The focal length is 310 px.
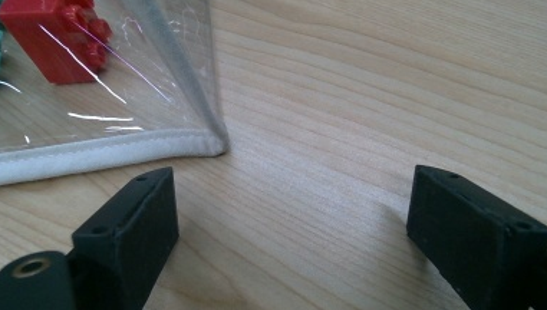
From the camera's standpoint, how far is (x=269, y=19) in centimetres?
15.8

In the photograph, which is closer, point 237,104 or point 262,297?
point 262,297

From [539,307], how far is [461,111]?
0.089m

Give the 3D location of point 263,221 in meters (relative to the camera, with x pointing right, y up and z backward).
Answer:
(-0.003, -0.023, -0.105)

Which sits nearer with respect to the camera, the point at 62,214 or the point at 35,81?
the point at 62,214

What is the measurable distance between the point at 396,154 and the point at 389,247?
0.036 meters

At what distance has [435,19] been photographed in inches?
6.30

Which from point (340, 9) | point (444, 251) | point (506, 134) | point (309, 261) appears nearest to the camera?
point (444, 251)

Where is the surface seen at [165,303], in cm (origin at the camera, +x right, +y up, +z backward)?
(-3.2, -4.5, -9.2)

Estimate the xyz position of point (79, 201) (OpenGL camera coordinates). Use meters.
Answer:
(-0.068, -0.016, -0.107)

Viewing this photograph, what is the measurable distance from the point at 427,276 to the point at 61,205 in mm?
124

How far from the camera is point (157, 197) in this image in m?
0.070

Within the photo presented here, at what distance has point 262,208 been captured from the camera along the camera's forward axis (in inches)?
4.23

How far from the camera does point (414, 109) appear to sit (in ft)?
0.428

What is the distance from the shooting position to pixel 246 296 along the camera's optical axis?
3.67 inches

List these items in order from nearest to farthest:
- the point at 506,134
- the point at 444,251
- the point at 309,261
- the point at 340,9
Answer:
the point at 444,251 < the point at 309,261 < the point at 506,134 < the point at 340,9

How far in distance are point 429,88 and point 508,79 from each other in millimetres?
37

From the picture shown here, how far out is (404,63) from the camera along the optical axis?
0.144 m

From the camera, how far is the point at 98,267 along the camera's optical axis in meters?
0.054

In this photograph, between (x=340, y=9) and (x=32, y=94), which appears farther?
(x=340, y=9)

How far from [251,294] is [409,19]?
150 mm

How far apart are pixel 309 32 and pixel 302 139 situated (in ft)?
0.206

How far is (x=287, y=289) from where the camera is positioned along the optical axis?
0.310ft
